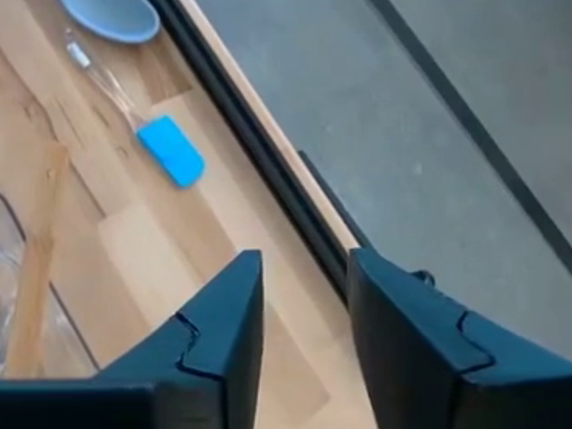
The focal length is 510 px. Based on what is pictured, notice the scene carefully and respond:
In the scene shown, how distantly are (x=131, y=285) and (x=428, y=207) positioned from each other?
1266 millimetres

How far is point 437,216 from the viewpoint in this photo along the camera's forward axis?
152.0 centimetres

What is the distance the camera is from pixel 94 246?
1.223 feet

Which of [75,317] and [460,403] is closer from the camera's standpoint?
[460,403]

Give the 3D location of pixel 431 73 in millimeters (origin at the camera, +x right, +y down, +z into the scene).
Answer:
(486, -474, 1696)

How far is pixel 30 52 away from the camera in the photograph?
399 mm

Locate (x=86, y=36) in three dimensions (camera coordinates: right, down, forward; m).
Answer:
(-0.170, -0.152, 0.418)

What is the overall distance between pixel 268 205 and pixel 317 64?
3.987 feet

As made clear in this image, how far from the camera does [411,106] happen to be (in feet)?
5.31

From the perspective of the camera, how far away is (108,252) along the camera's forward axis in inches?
14.73

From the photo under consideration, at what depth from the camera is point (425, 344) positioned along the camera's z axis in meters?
0.07

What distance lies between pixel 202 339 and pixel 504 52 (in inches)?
80.65

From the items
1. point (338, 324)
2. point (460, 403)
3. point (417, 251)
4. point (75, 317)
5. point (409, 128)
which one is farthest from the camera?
point (409, 128)

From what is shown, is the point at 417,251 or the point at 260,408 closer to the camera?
the point at 260,408

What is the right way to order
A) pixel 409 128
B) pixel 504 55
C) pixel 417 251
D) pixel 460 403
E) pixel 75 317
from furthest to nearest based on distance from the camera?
pixel 504 55, pixel 409 128, pixel 417 251, pixel 75 317, pixel 460 403

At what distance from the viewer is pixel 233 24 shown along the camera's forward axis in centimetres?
148.5

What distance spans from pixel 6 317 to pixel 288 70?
1.28 meters

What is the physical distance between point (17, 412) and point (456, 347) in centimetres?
5.2

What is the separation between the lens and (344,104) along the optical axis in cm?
153.1

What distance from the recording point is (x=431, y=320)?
0.07 metres

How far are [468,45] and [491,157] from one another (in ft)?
1.43

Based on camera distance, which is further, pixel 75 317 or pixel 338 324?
pixel 338 324

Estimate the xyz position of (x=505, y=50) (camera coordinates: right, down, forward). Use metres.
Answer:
(0.805, -0.603, 1.854)
